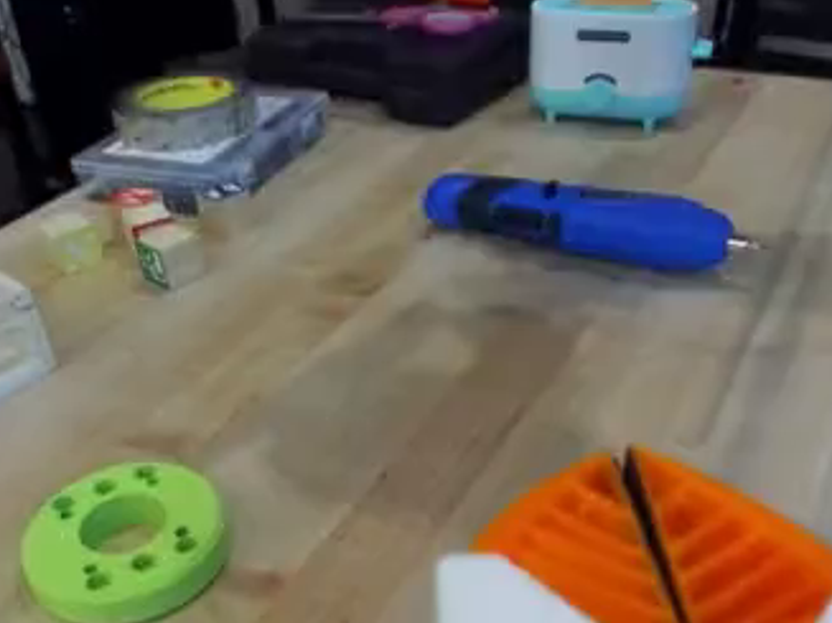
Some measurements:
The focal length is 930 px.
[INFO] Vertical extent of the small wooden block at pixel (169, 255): 3 cm
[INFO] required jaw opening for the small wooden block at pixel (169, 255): 4 cm
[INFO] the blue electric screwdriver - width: 4 cm
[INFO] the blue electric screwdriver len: 22 cm
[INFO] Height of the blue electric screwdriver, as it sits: 4 cm
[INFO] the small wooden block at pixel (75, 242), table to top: 3 cm
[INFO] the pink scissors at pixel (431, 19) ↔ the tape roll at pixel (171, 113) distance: 27 cm
